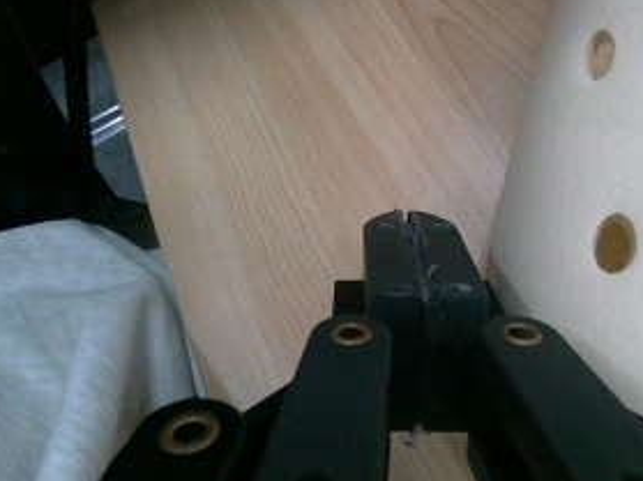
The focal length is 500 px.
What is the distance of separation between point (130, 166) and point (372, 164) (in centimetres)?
10.6

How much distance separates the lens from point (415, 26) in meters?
0.18

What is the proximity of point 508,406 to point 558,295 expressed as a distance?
0.103ft

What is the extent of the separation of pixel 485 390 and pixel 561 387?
0.02 meters

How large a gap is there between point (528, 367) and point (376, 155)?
0.11 metres

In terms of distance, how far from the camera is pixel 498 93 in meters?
0.16

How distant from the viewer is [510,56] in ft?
0.54

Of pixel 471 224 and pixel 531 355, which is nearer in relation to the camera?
pixel 531 355

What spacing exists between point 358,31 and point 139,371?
0.14 meters

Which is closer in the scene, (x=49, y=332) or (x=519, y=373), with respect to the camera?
(x=519, y=373)

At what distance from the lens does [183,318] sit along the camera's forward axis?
163 millimetres

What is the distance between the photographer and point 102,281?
171mm

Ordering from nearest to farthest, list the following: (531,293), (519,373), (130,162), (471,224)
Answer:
1. (519,373)
2. (531,293)
3. (471,224)
4. (130,162)

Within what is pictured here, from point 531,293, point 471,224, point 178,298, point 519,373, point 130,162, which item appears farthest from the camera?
point 130,162

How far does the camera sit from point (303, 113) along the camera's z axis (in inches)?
7.09

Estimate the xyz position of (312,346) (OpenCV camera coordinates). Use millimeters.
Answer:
(-1, 15, 71)

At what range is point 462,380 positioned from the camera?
0.08 m

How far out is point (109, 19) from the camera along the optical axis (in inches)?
9.37

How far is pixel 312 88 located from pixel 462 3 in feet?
0.21

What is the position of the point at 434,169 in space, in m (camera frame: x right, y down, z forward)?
(0.036, -0.023, 0.155)

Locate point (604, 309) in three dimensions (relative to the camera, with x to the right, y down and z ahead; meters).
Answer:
(0.047, 0.011, 0.078)

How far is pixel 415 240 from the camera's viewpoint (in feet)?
0.32
